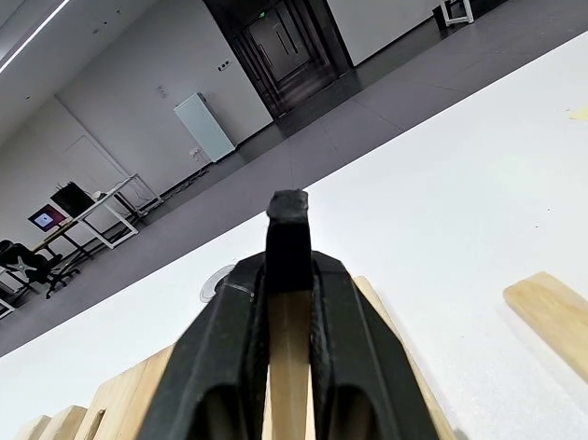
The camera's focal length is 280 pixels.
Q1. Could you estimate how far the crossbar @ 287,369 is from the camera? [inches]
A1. 2.9 inches

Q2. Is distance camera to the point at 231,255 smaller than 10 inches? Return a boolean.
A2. false

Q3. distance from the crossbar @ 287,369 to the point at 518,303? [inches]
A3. 5.1 inches

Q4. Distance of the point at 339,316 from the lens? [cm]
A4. 6.4 centimetres

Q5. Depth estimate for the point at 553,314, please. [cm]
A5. 12.7 centimetres

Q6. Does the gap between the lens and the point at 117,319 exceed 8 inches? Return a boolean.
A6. true

